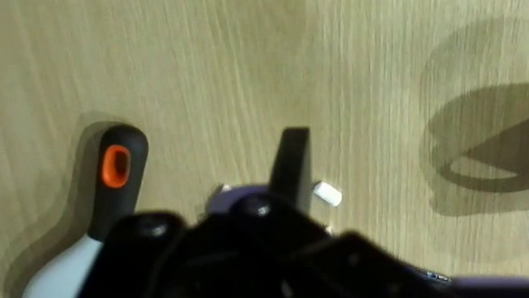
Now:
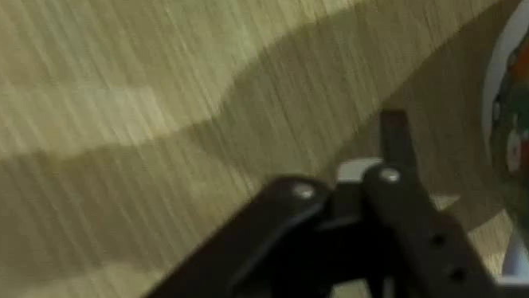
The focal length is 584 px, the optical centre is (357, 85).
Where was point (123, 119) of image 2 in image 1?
[390, 99]
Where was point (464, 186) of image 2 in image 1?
[525, 172]
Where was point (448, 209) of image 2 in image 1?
[509, 178]
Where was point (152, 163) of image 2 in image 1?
[393, 121]
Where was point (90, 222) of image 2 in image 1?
[353, 139]
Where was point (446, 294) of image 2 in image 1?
on the gripper
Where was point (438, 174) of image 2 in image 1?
[515, 163]
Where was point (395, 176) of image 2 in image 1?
on the gripper
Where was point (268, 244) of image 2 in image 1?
on the gripper
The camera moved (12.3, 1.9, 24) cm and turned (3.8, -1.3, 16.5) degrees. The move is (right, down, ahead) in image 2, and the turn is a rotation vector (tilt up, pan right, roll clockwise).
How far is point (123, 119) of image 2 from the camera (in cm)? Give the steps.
Match in image 1: (390, 99)
Lens distortion: small
With the camera's turn undone = (390, 99) rotated by (-3.8, 1.3, -16.5) degrees = (411, 125)
Disparity in x = 411 - 123 = 288 px
Pixels from centre = 411 - 357 = 54 px
Depth = (focal length × move right - pixels from centre × move ahead) / disparity = (584 × 12.3 - 54 × 24) / 288 = (7183.2 - 1296) / 288 = 5887.2 / 288 = 20.4 cm
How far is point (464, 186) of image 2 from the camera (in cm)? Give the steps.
Match in image 1: (525, 172)
Lens distortion: small
With the camera's turn undone = (525, 172) rotated by (-3.8, 1.3, -16.5) degrees = (565, 158)
Disparity in x = 565 - 464 = 101 px
Pixels from centre = 565 - 357 = 208 px
Depth = (focal length × move right - pixels from centre × move ahead) / disparity = (584 × 12.3 - 208 × 24) / 101 = (7183.2 - 4992) / 101 = 2191.2 / 101 = 21.7 cm
